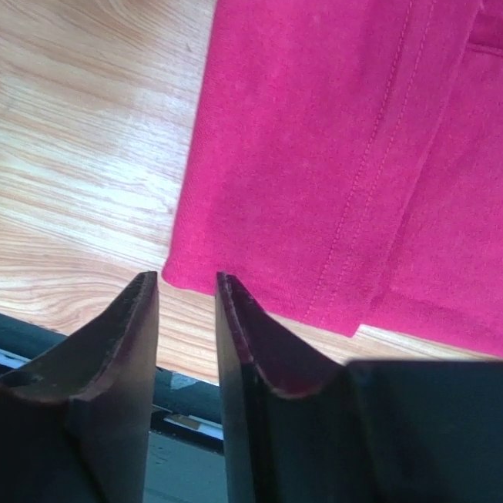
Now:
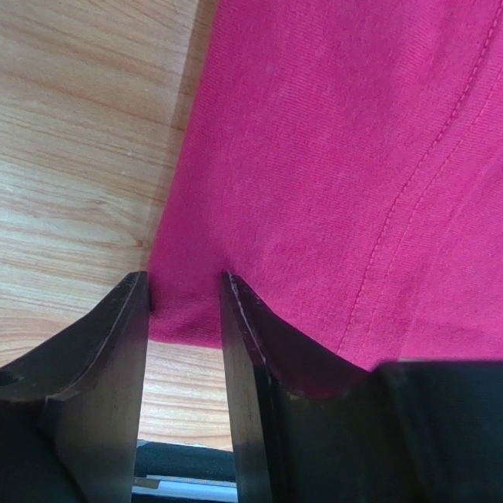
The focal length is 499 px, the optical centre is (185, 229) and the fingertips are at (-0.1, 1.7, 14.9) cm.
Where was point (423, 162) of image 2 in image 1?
[366, 156]
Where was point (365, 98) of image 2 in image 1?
[313, 105]
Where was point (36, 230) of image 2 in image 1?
[102, 197]
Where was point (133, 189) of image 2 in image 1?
[165, 172]
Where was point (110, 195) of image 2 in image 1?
[149, 175]
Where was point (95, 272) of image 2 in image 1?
[140, 230]
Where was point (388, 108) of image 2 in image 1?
[331, 112]
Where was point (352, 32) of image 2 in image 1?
[295, 59]
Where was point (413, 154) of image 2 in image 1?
[357, 149]
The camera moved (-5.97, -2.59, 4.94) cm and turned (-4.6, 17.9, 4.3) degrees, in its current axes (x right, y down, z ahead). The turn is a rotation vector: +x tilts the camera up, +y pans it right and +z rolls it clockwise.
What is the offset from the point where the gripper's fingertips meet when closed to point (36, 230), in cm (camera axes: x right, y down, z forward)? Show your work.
Same point in image 1: (102, 197)
Lens distortion: small
Without the rotation = (102, 197) rotated by (4.6, -17.9, -4.3) degrees = (-79, 164)
Parallax in x = -79 - 36 = -115 px
Pixels from centre = -79 - 185 = -264 px
Depth = (focal length * move right - pixels from centre * move ahead) / parallax = (499 * (-5.97) - (-264) * 4.94) / (-115) = (-2979.03 - (-1304.16)) / (-115) = -1674.87 / (-115) = 14.6 cm
Right of the camera = (x - centre x) * depth / focal length = (36 - 185) * 14.6 / 499 = -4.4 cm
Down from the camera = (y - centre y) * depth / focal length = (230 - 229) * 14.6 / 499 = 0.0 cm
Offset = (right, down, depth) - fingertips = (-4.4, 0.0, 14.6) - (-0.1, 1.7, 14.9) = (-4.3, -1.7, -0.3) cm
If I closed now, would that point be between the fingertips? maybe
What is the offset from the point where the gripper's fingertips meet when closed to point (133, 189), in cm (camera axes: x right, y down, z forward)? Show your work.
Same point in image 1: (165, 172)
Lens distortion: small
Without the rotation = (165, 172) rotated by (4.6, -17.9, -4.3) degrees = (-6, 133)
Parallax in x = -6 - 133 = -139 px
Pixels from centre = -6 - 185 = -191 px
Depth = (focal length * move right - pixels from centre * move ahead) / parallax = (499 * (-5.97) - (-191) * 4.94) / (-139) = (-2979.03 - (-943.54)) / (-139) = -2035.49 / (-139) = 14.6 cm
Right of the camera = (x - centre x) * depth / focal length = (133 - 185) * 14.6 / 499 = -1.5 cm
Down from the camera = (y - centre y) * depth / focal length = (189 - 229) * 14.6 / 499 = -1.2 cm
Offset = (right, down, depth) - fingertips = (-1.5, -1.2, 14.6) - (-0.1, 1.7, 14.9) = (-1.4, -2.9, -0.3) cm
If I closed now, would that point be between the fingertips? no
